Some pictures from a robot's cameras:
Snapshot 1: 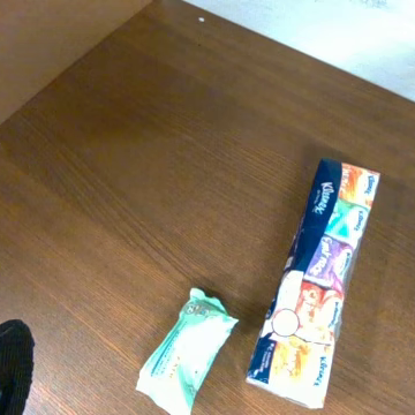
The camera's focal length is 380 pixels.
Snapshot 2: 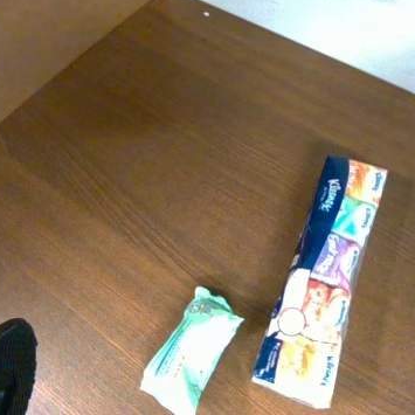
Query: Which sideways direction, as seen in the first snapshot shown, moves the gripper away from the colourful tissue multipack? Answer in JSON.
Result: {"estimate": "left"}
